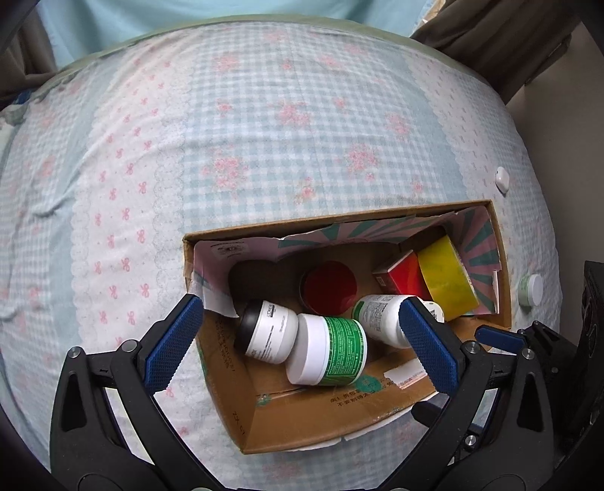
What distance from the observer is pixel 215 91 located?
10.75 inches

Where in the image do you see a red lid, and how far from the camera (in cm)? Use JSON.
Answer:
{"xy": [330, 289], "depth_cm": 20.6}

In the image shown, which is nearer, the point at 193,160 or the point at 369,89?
the point at 193,160

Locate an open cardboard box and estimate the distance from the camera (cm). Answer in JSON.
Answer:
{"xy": [302, 423], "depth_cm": 14.5}

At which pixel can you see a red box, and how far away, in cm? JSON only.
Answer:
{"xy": [399, 275], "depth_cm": 22.4}

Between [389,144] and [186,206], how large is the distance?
11.10 inches

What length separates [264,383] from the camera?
20.7 centimetres

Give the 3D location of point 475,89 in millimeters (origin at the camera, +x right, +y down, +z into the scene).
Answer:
(485, -399, 418)

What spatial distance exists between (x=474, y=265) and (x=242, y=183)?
1.002 feet

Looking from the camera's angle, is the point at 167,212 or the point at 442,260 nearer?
the point at 442,260

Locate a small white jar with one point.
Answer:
(530,289)

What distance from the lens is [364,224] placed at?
0.181 meters

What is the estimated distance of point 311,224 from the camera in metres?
0.160

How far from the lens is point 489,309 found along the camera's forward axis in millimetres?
207

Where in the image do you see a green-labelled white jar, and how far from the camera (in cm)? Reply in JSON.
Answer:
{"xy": [333, 349], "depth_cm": 16.9}

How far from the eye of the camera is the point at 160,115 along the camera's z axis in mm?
250

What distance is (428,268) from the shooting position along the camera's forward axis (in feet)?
0.699

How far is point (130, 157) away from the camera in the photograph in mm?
230

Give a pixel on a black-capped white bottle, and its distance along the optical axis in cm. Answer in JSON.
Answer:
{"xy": [265, 330], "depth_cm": 17.4}

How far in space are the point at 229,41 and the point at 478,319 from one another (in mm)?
590

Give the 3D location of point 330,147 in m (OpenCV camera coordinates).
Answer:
(0.035, -0.108, 0.283)

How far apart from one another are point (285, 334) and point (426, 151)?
0.333 m

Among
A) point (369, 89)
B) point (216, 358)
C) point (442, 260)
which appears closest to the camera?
point (216, 358)
